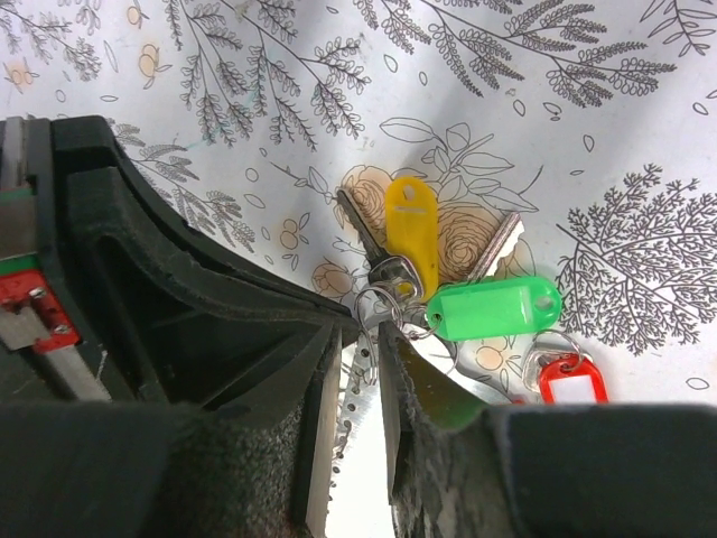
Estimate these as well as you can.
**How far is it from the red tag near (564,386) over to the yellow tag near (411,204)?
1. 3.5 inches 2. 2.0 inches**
1. 3.5 inches

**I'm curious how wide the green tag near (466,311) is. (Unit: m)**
0.021 meters

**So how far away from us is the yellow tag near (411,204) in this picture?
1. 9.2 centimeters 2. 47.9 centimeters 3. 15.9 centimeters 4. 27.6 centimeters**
3. 15.9 centimeters

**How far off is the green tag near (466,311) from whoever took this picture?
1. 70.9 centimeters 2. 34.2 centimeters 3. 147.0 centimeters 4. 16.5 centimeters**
4. 16.5 centimeters

